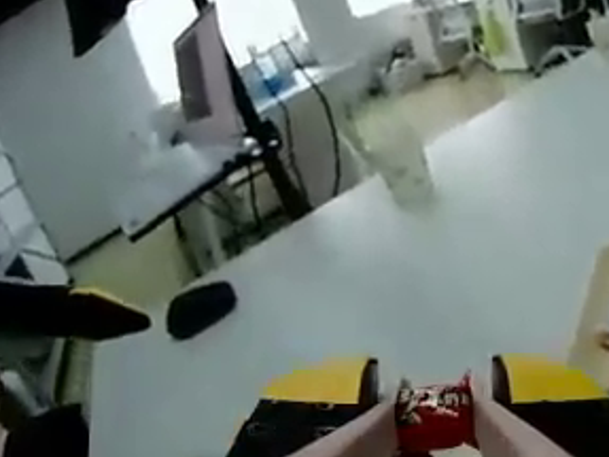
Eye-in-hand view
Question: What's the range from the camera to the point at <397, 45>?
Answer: About 15 feet.

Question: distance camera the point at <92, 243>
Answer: Approximately 14 feet.

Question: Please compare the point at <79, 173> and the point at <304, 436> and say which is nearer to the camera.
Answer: the point at <304, 436>

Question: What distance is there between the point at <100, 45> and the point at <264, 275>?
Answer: Approximately 14 feet.

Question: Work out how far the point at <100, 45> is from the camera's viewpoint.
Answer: Roughly 13 feet from the viewpoint.

